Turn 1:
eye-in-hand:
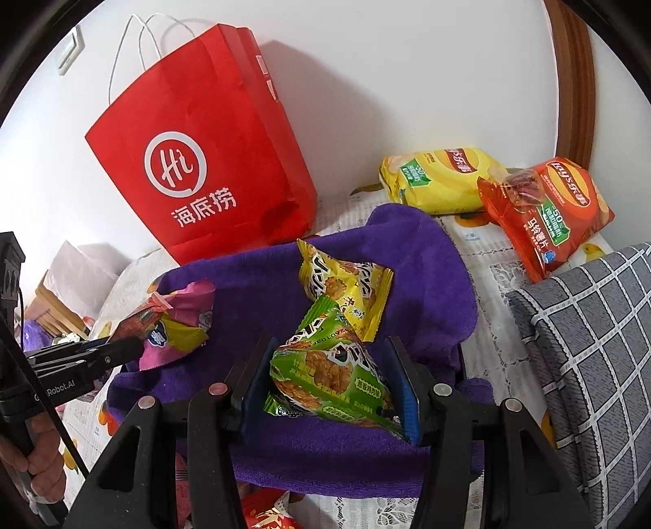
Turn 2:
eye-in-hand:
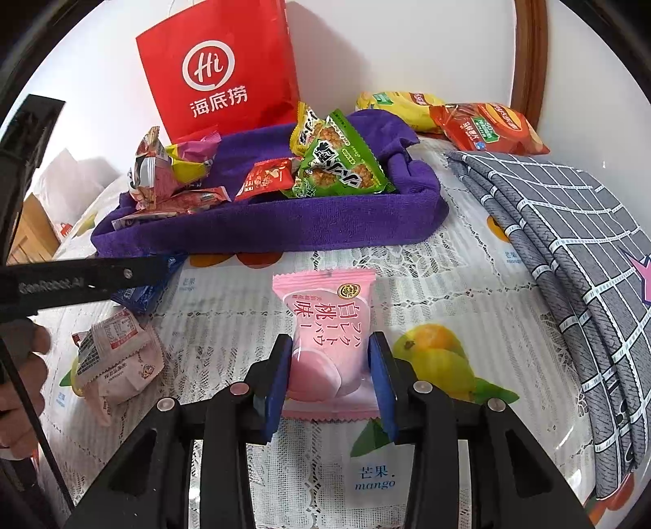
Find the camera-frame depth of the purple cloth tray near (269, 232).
About 0.161 meters

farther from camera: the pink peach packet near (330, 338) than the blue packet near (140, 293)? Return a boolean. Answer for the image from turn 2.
False

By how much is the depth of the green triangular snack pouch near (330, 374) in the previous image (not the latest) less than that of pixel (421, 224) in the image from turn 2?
0.070 meters

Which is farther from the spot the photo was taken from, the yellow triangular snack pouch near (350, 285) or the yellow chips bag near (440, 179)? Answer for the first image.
The yellow chips bag

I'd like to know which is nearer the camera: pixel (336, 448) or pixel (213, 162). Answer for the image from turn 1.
Pixel (336, 448)

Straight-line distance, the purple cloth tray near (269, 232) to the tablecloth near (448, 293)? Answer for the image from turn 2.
About 0.120 meters

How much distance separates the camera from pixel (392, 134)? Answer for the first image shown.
About 0.309 meters

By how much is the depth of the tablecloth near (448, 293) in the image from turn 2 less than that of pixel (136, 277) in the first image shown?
0.266 meters

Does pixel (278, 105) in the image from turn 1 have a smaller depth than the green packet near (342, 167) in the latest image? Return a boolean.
False

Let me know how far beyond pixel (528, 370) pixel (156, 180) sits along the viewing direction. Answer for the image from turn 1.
About 0.095 meters

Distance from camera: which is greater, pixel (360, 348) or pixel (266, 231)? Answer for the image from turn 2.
Pixel (266, 231)

